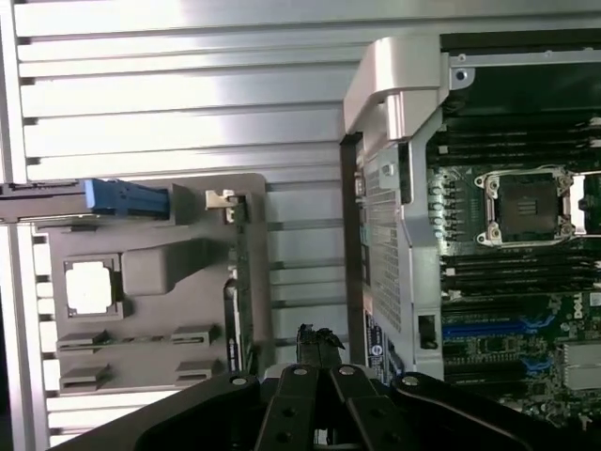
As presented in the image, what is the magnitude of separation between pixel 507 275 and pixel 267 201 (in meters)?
0.25

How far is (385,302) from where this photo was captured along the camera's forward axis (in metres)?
0.28

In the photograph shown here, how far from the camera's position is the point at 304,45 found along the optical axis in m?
0.37

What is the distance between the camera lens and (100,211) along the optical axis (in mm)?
224

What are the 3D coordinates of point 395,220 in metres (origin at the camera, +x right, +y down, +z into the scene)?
(0.061, -0.006, 0.235)

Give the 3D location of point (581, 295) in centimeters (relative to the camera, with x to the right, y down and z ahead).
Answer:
(28.1, 6.6, 36.5)

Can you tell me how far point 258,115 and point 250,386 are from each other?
31.9 centimetres

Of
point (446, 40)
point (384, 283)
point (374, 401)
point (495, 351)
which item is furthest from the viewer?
point (495, 351)

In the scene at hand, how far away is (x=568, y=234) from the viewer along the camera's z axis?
0.36 meters

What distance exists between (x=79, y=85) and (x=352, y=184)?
29.4 cm

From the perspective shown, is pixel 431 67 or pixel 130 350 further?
pixel 130 350

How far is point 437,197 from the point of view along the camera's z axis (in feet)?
1.17

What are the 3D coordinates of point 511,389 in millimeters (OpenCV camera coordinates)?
(211, 159, 364)

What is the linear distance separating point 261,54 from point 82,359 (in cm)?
35.6

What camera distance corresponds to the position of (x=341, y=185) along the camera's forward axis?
1.233 feet

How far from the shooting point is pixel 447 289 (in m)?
0.36

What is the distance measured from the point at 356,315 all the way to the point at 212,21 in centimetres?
32.8

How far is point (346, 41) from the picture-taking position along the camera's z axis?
0.37m

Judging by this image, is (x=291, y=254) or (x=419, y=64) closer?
(x=419, y=64)

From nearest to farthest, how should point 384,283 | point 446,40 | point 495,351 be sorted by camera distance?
1. point 446,40
2. point 384,283
3. point 495,351

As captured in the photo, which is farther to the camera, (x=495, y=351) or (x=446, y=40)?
(x=495, y=351)

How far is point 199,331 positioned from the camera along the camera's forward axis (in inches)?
13.87

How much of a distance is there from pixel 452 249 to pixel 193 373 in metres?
0.28
